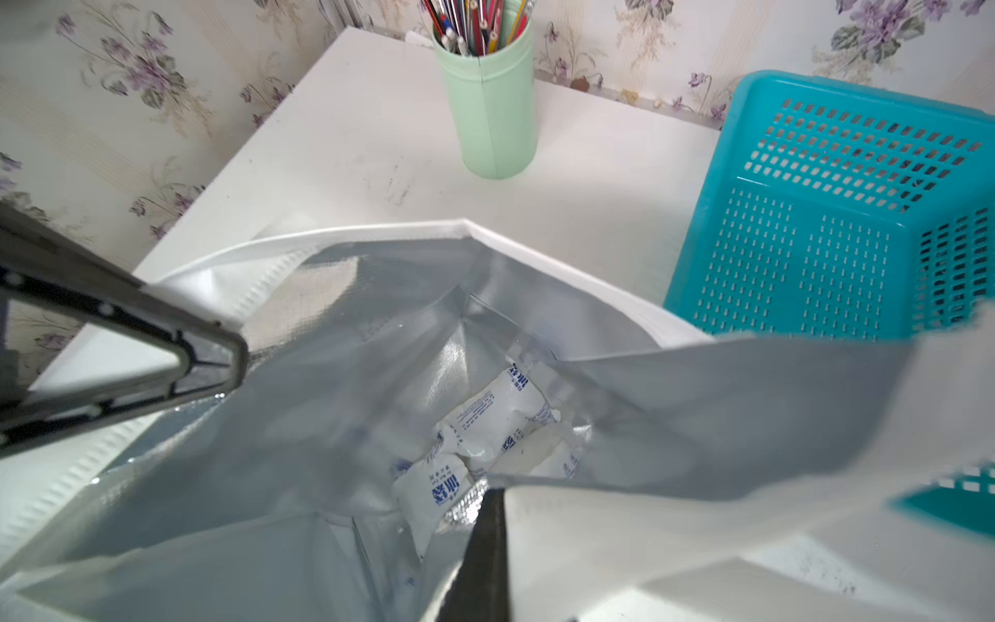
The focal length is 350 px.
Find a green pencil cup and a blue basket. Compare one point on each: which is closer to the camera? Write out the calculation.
Green pencil cup: at (488, 83), depth ≈ 35.1 cm
Blue basket: at (837, 240), depth ≈ 39.1 cm
Comparison: 35.1 < 39.1
Closer to the camera: green pencil cup
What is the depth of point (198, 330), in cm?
9.9
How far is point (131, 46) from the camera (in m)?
0.442
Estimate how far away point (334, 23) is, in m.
0.647
